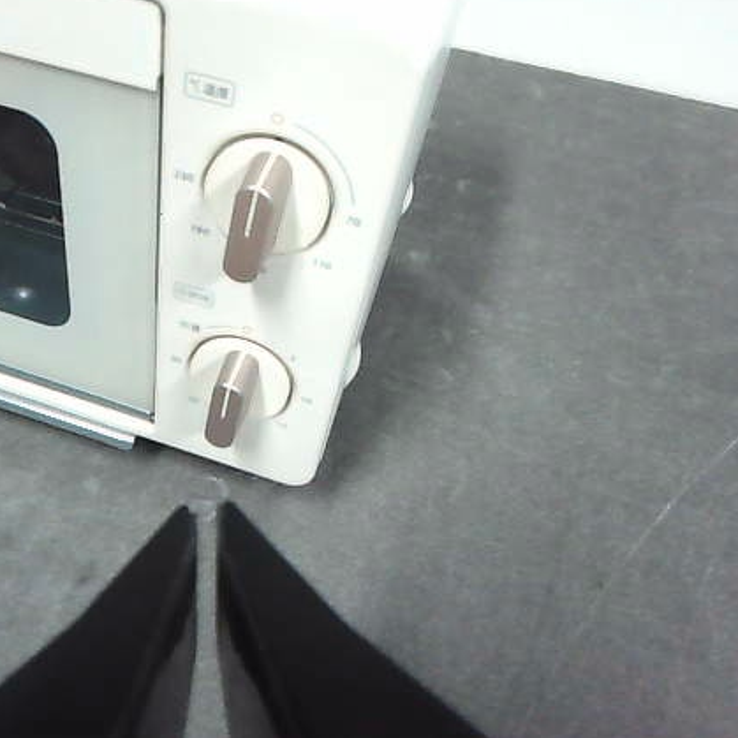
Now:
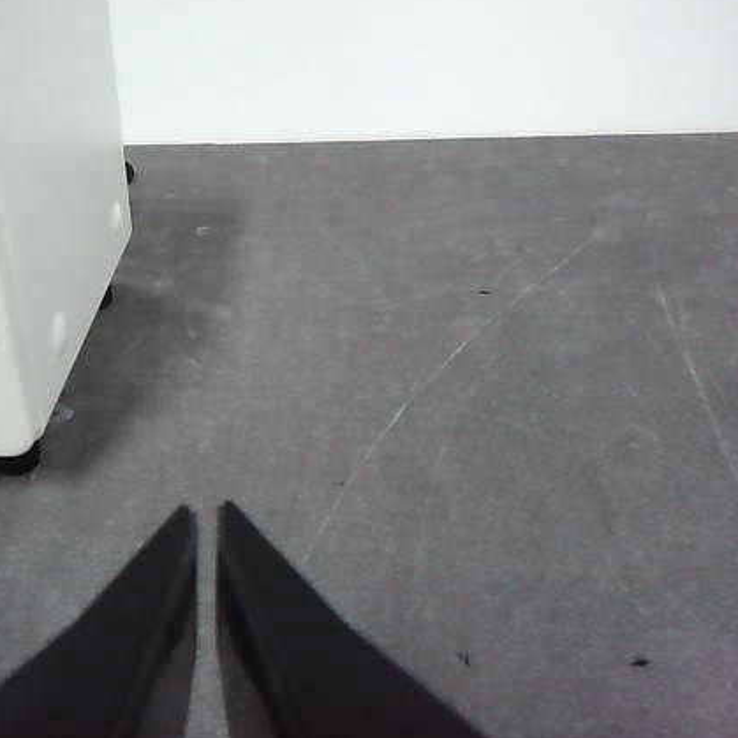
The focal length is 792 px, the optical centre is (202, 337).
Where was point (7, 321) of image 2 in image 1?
[336, 388]
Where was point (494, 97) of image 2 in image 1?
out of view
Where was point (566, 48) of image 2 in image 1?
out of view
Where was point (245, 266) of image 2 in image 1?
[510, 253]
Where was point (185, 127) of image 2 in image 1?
[456, 29]
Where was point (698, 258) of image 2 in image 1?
out of view
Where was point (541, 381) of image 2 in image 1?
out of view
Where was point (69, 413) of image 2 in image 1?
hidden
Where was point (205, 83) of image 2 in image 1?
out of view
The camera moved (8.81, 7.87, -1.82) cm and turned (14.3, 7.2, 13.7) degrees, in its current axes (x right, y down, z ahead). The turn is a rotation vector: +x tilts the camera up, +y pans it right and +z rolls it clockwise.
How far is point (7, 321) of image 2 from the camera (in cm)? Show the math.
Same point in image 1: (336, 388)
Lens distortion: small
Corrected for the turn = (336, 388) rotated by (-14.3, -7.2, -13.7) degrees = (272, 567)
Disparity in x = 272 - 7 = 265 px
Pixels from centre = 272 - 202 = 70 px
Depth = (focal length * move right - pixels from centre * move ahead) / disparity = (792 * 8.81 - 70 * (-1.82)) / 265 = (6977.52 - (-127.4)) / 265 = 7104.92 / 265 = 26.8 cm
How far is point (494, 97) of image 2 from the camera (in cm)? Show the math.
Same point in image 1: out of view, so can't triangulate
Estimated depth ~ 67.2 cm
